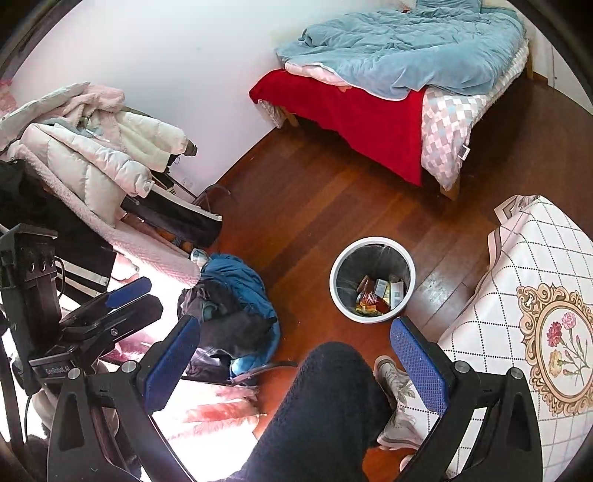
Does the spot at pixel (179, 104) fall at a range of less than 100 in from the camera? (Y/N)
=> Y
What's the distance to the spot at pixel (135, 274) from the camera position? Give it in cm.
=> about 89.6 cm
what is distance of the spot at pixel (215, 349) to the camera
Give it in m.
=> about 0.720 m
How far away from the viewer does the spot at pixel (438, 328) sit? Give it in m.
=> about 0.640 m
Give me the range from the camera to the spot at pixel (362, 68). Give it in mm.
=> about 570 mm
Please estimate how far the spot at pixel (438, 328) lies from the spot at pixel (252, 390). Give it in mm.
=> about 769 mm
